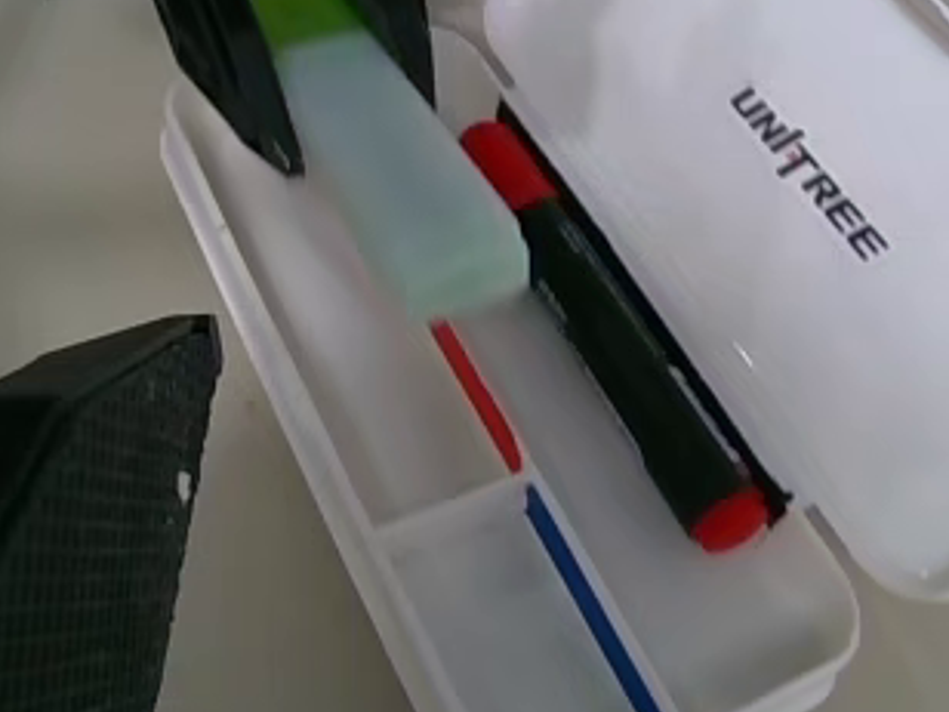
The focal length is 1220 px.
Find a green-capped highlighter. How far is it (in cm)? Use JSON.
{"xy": [420, 208], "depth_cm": 23.5}
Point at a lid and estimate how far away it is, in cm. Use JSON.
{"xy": [839, 198], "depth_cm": 27.3}
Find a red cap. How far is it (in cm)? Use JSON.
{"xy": [509, 158], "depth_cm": 30.3}
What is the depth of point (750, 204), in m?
0.285
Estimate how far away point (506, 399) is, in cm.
27.3
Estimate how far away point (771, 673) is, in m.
0.240
